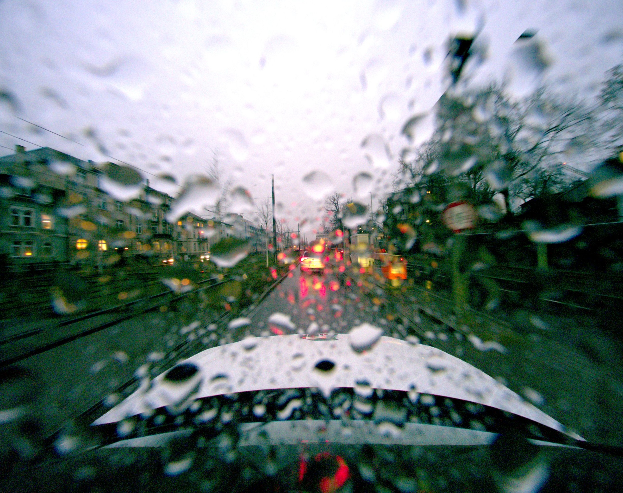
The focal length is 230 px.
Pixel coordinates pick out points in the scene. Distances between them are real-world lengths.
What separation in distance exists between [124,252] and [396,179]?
57.4 meters

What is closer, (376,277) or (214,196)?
(214,196)

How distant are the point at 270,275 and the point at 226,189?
5052mm

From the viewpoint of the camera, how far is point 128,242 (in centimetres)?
4725

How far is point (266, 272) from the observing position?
14490 mm

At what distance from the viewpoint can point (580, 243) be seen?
395 inches

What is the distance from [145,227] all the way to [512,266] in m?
63.0

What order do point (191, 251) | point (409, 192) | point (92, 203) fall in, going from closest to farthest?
point (409, 192) → point (92, 203) → point (191, 251)

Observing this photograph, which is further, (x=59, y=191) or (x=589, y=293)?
(x=59, y=191)

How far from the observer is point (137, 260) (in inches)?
1824

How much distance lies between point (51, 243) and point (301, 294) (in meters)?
41.9

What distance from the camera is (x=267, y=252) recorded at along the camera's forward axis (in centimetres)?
1932

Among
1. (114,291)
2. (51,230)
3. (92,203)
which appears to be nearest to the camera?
(114,291)

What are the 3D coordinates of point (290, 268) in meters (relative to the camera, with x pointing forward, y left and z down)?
(17.08, 1.86, 1.71)

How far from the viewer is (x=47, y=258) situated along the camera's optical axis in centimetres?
3276

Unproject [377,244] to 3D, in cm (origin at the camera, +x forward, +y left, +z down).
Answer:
(1032, -273, -1)

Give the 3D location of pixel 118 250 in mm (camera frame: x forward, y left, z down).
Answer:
(45149, 38163, 1005)

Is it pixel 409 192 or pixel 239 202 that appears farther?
pixel 239 202

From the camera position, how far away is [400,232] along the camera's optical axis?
4404 millimetres

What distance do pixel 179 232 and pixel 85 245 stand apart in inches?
1297

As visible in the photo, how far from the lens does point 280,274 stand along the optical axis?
13018mm

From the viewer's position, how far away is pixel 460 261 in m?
17.7

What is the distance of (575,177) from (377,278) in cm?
1866
